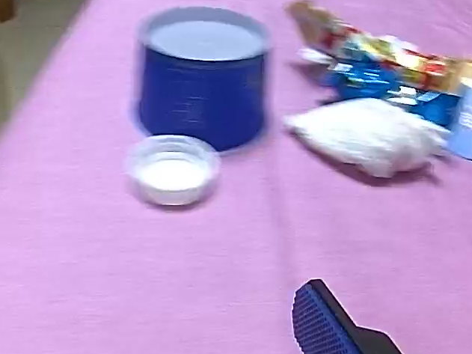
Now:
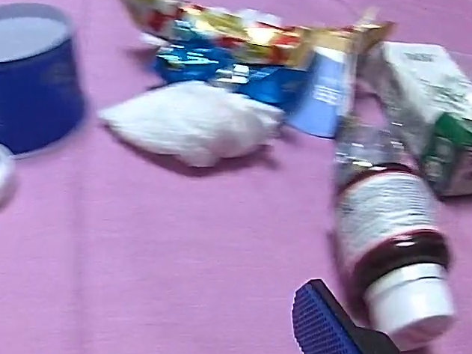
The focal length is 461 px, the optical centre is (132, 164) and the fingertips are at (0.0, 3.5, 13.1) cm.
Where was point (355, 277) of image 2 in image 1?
out of view
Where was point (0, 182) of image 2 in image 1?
[208, 176]
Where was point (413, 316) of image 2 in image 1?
out of view
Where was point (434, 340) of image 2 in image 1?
out of view
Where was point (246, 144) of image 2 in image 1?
[417, 160]
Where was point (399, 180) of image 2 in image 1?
out of view
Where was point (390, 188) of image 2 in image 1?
out of view
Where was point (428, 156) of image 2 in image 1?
out of view
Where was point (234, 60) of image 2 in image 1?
[399, 83]
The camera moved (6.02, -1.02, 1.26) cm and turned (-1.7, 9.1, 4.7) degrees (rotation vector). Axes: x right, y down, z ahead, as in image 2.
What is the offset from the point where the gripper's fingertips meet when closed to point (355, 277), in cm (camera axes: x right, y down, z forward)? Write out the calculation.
Match in image 1: out of view, so can't triangulate
Depth ≈ 16.1 cm
Right of the camera ≈ 8.7 cm
Down from the camera ≈ 4.4 cm
From the fingertips = (right, down, depth) - fingertips = (8.7, 4.4, 16.1) - (0.0, 3.5, 13.1) = (8.7, 0.9, 3.0) cm
If I closed now, would that point be between the fingertips? no
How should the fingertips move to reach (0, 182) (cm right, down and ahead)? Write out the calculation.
Match in image 1: (208, 176)
Lens distortion: small
Corrected for the turn = (208, 176) rotated by (1.7, -9.1, -4.7) degrees = (134, 159)
Shift in x = 134 - 0 = 134 px
Pixels from centre = 134 - 132 = 2 px
Depth = (focal length × move right - pixels from centre × move ahead) / shift = (461 × 6.02 - 2 × 1.26) / 134 = (2775.22 - 2.52) / 134 = 2772.7 / 134 = 20.7 cm
Right of the camera ≈ -6.1 cm
Down from the camera ≈ 0.8 cm
From the fingertips = (right, down, depth) - fingertips = (-6.1, 0.8, 20.7) - (0.0, 3.5, 13.1) = (-6.1, -2.7, 7.6) cm
If I closed now, would that point be between the fingertips? no
